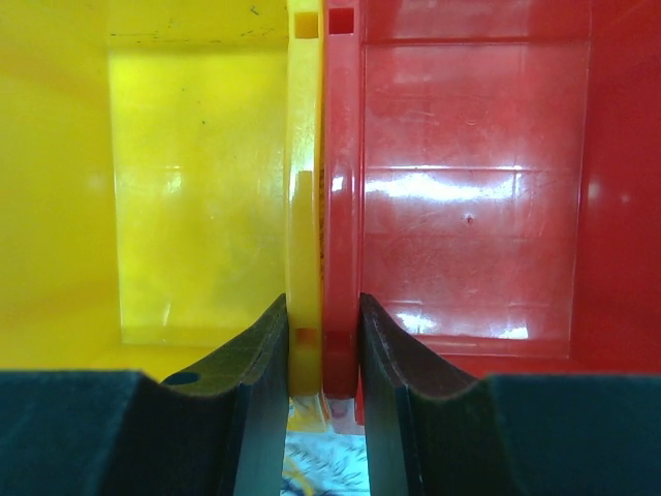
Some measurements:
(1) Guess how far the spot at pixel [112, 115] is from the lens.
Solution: 0.192 m
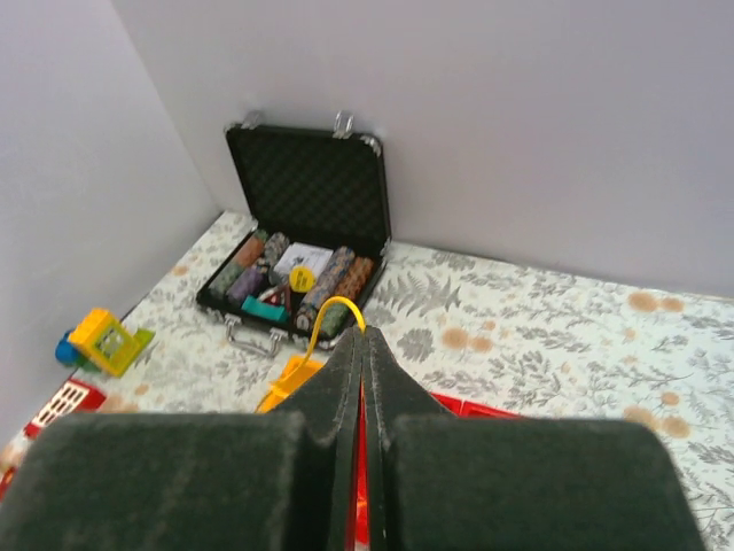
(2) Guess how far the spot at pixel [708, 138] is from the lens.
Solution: 0.518 m
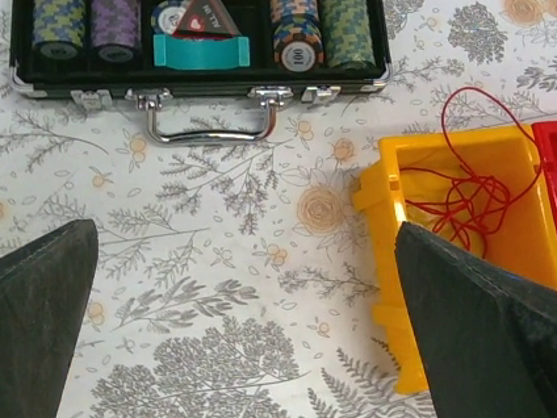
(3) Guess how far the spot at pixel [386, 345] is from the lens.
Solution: 0.417 m
